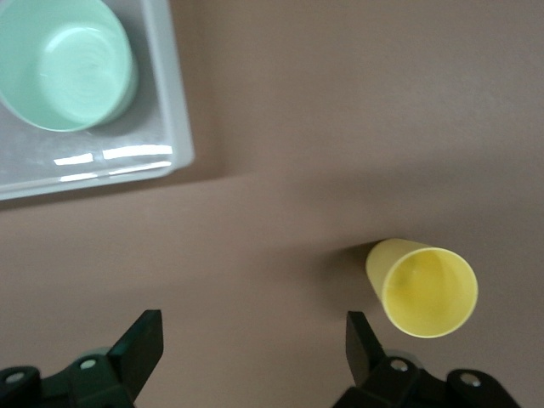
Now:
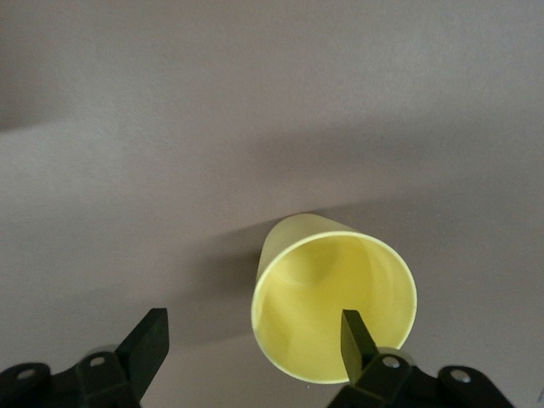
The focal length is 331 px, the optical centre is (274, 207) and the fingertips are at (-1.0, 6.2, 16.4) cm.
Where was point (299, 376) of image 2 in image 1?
[421, 335]
